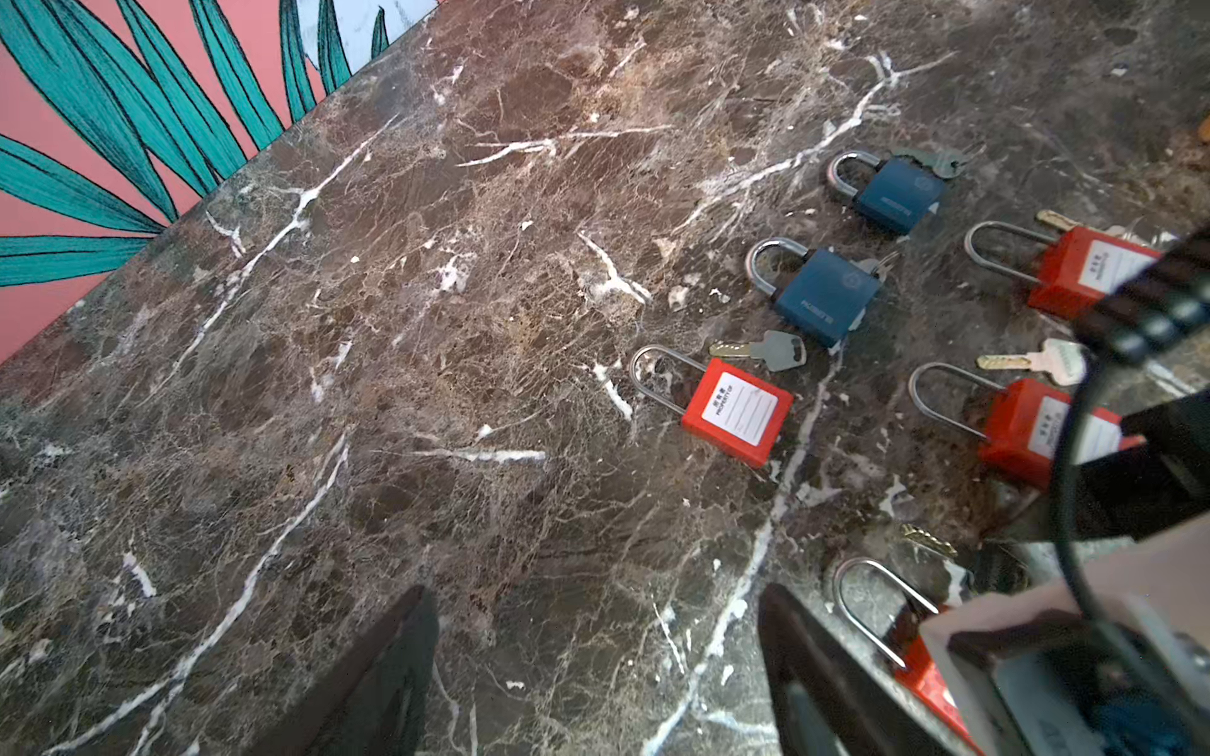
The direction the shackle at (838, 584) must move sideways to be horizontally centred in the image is left.
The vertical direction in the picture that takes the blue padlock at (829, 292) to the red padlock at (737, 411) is down.
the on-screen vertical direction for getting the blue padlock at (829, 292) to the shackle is down
